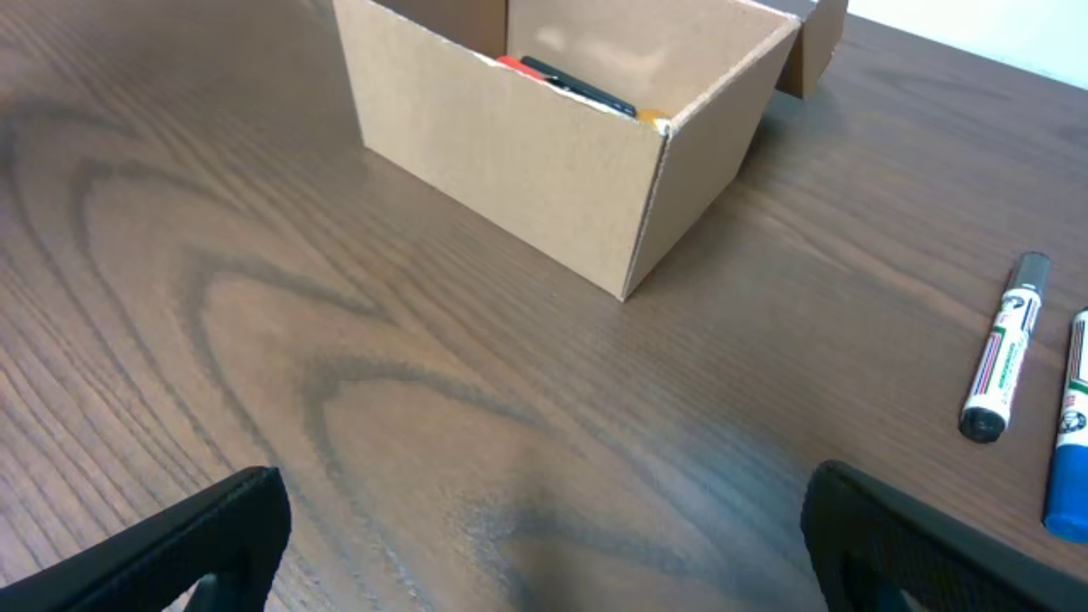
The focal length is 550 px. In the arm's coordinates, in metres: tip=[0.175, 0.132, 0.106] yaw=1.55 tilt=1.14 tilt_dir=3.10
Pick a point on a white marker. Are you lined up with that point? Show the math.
White marker: at (988, 408)
Where the gripper would land if it went straight down: below the image
Gap right in the image ≈ 0.199 m
Gap up in the image ≈ 0.086 m
Image right, in the arm's axes = (cos(yaw), sin(yaw)) = (cos(1.55), sin(1.55)) = (0.021, 1.000)
Image up, in the arm's axes = (-sin(yaw), cos(yaw)) = (-1.000, 0.021)
Move = gap right × image right + gap up × image up = 0.199 × (0.021, 1.000) + 0.086 × (-1.000, 0.021) = (-0.082, 0.201) m
New position = tip + move = (0.175, 0.132) + (-0.082, 0.201) = (0.093, 0.333) m
Distance to move = √((-0.082)² + 0.201²) = 0.217 m
Lined up (within 0.02 m)? 0.217 ≥ 0.02, so no
